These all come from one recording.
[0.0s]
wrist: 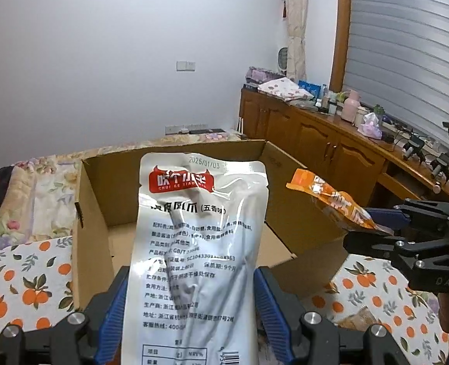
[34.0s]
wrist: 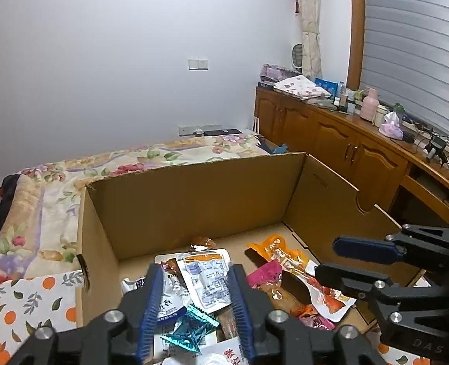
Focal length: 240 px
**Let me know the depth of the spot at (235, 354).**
approximately 177 mm

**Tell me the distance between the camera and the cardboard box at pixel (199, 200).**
approximately 298 mm

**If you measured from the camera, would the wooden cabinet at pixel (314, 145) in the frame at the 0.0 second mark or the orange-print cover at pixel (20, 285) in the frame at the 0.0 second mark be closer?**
the orange-print cover

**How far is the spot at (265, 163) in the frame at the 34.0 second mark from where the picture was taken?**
approximately 317 mm

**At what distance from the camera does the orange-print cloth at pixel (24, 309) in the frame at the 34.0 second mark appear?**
approximately 187 mm

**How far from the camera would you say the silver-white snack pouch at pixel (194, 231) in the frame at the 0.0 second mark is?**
approximately 111 mm

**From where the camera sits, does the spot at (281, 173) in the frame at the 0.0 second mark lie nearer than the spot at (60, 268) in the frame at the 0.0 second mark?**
nope

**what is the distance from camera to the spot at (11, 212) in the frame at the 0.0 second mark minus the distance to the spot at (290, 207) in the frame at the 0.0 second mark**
approximately 197 mm

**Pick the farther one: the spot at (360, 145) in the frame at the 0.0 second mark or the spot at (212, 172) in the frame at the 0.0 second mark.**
the spot at (360, 145) in the frame at the 0.0 second mark

